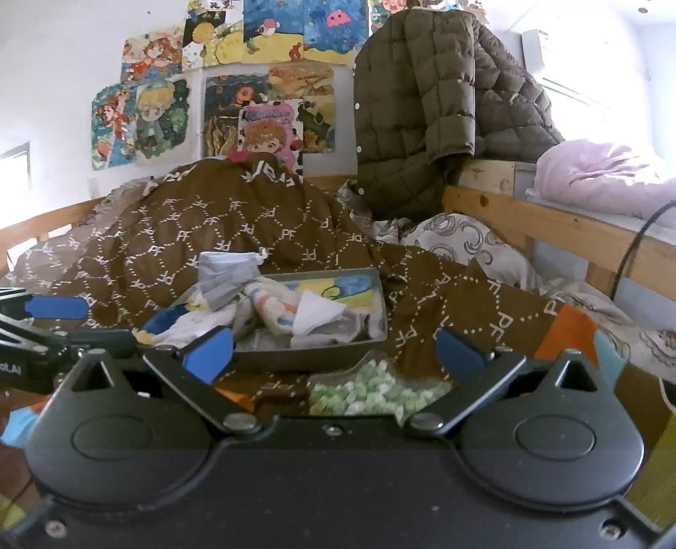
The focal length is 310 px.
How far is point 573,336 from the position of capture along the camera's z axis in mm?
240

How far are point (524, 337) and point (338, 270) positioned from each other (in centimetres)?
38.0

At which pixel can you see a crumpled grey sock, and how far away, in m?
[226, 277], 0.430 m

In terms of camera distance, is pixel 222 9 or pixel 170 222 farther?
pixel 222 9

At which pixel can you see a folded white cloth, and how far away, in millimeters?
(317, 315), 381 millimeters

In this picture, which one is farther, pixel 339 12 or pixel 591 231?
pixel 339 12

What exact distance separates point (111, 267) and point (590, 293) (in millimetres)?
883

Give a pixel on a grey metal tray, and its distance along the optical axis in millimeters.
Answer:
(304, 358), 350 millimeters

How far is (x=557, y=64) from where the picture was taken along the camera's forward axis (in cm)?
149.6

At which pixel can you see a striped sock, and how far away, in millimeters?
(271, 306), 379 millimeters

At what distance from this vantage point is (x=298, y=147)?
1.236 meters

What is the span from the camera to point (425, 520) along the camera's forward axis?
33 millimetres

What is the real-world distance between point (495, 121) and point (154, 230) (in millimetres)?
1001

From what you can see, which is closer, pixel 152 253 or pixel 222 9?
pixel 152 253

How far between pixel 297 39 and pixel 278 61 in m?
0.144

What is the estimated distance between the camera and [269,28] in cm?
110.8

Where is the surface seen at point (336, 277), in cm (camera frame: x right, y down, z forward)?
(-0.7, 2.4, 60.7)

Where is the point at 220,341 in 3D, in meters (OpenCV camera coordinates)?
(-0.047, 0.030, 0.115)

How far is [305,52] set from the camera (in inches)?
45.57

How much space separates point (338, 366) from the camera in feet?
1.165

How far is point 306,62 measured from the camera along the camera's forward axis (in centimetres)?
116.9
